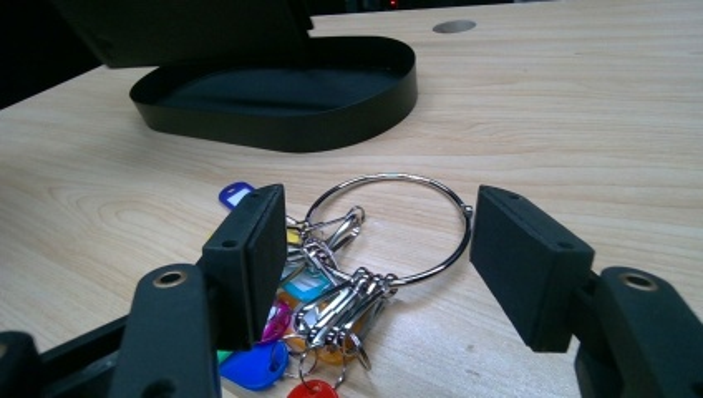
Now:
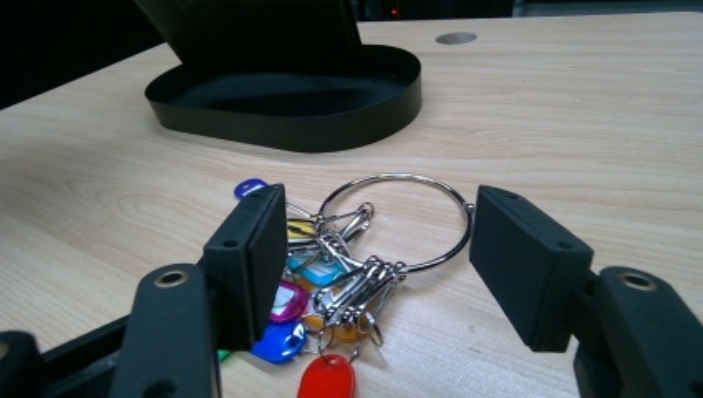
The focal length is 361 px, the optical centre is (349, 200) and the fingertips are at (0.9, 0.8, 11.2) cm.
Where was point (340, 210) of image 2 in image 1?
[329, 215]
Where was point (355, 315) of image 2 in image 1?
[340, 337]
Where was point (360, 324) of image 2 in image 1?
[346, 345]
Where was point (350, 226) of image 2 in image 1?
[339, 233]
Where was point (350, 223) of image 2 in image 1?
[339, 229]
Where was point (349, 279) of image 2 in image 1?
[335, 294]
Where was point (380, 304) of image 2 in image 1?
[369, 321]
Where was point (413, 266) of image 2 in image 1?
[406, 277]
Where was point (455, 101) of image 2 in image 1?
[452, 94]
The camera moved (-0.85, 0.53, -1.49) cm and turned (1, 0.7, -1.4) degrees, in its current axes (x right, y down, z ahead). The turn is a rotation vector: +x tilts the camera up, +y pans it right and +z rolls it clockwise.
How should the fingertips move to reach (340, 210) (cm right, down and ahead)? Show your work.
In image 1: (329, 215)
Lens distortion: small
Without the rotation = (329, 215) rotated by (-1, -0.7, 1.4) degrees = (324, 221)
Disparity in x = 324 - 340 = -16 px
Pixels from centre = 324 - 349 = -25 px
Depth = (focal length × move right - pixels from centre × move ahead) / disparity = (361 × (-0.85) - (-25) × (-1.49)) / (-16) = (-306.85 - 37.25) / (-16) = -344.1 / (-16) = 21.5 cm
Right of the camera = (x - centre x) × depth / focal length = (340 - 349) × 21.5 / 361 = -0.5 cm
Down from the camera = (y - centre y) × depth / focal length = (210 - 200) × 21.5 / 361 = 0.6 cm
Offset = (right, down, depth) - fingertips = (-0.5, 0.6, 21.5) - (0.9, 0.8, 11.2) = (-1.4, -0.2, 10.3) cm
Between the fingers? no
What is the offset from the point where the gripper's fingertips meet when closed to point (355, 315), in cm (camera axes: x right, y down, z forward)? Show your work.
In image 1: (340, 337)
Lens distortion: small
Without the rotation = (340, 337) rotated by (-1, -0.7, 1.4) degrees = (332, 344)
Disparity in y = 344 - 315 = 29 px
Pixels from centre = 344 - 200 = 144 px
Depth = (focal length × move down - pixels from centre × move ahead) / disparity = (361 × 0.53 - 144 × (-1.49)) / 29 = (191.33 - (-214.56)) / 29 = 405.89 / 29 = 14.0 cm
Right of the camera = (x - centre x) × depth / focal length = (355 - 349) × 14.0 / 361 = 0.2 cm
Down from the camera = (y - centre y) × depth / focal length = (315 - 200) × 14.0 / 361 = 4.5 cm
Offset = (right, down, depth) - fingertips = (0.2, 4.5, 14.0) - (0.9, 0.8, 11.2) = (-0.7, 3.7, 2.8) cm
Between the fingers? no
